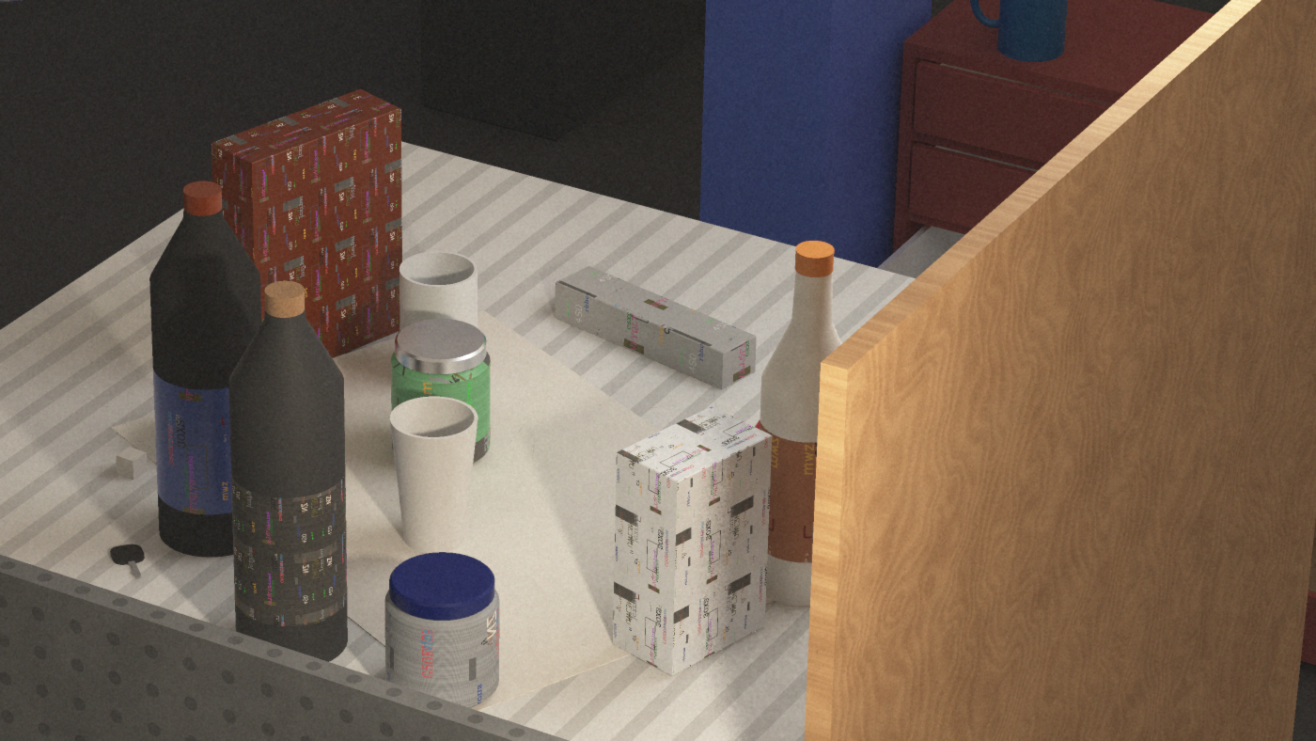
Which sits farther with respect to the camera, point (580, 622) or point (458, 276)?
point (458, 276)

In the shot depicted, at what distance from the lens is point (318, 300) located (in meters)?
3.87

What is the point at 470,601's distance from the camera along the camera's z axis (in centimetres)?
337.1

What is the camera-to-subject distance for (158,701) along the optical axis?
3189 millimetres

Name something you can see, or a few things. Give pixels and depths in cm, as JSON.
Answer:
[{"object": "bottle", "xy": [289, 483], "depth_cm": 338.4}, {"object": "box", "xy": [655, 327], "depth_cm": 390.7}]

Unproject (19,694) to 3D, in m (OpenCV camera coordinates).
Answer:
(-0.469, 0.238, 3.258)

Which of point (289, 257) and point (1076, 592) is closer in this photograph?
point (1076, 592)

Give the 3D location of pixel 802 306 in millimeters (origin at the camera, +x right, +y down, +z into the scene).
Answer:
(112, -50, 3462)

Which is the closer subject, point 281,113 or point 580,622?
point 580,622

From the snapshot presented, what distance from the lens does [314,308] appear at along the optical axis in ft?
12.71

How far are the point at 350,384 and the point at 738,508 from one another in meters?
0.54

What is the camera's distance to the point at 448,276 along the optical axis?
3879 mm

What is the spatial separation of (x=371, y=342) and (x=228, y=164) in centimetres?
24.8

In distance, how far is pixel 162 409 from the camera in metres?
3.56

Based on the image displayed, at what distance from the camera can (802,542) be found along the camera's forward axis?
3534mm

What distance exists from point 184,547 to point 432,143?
264.6 cm

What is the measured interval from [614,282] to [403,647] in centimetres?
67.2

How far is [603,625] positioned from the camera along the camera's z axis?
3.53 m
